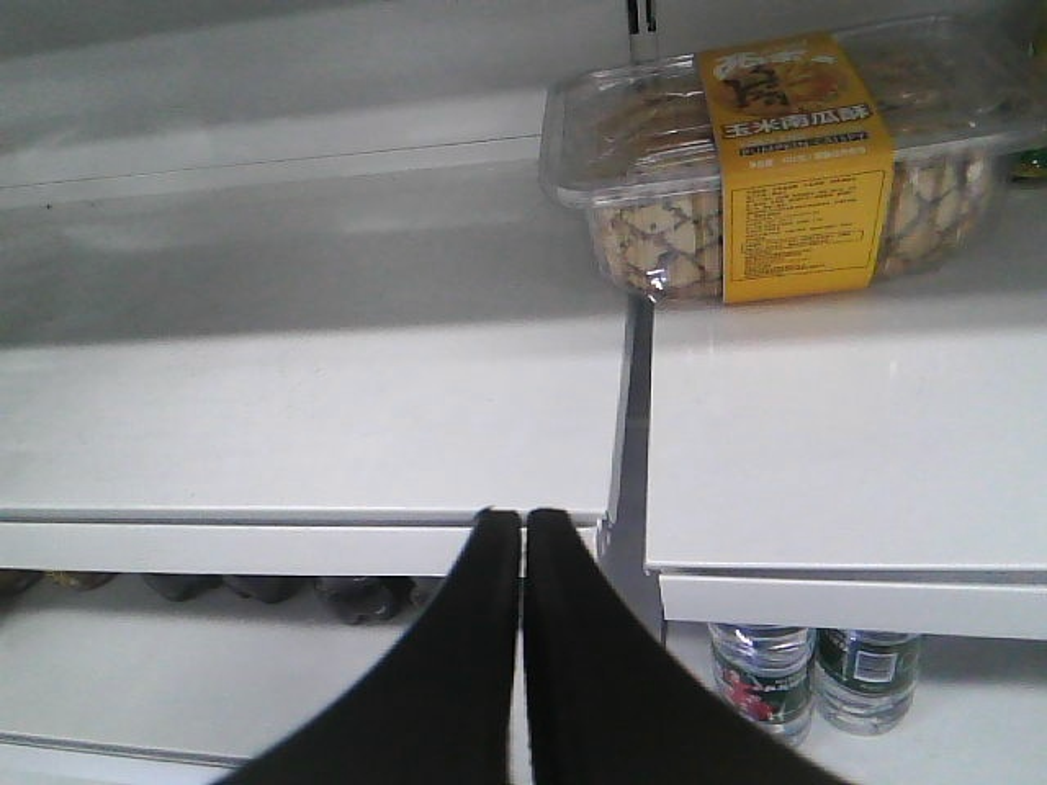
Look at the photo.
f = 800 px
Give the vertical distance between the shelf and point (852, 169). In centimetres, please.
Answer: 7.5 cm
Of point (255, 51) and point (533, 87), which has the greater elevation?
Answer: point (255, 51)
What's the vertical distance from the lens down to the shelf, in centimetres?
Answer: 26.5 cm
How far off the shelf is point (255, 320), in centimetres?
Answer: 0.0 cm
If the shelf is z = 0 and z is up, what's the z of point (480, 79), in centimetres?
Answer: 5.5 cm
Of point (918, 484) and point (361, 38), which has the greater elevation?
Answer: point (361, 38)
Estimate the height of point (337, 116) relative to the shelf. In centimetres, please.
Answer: 4.2 cm
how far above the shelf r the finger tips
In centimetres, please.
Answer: 16.6 cm
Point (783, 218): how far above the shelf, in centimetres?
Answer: 5.3 cm
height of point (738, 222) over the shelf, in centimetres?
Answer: 5.4 cm
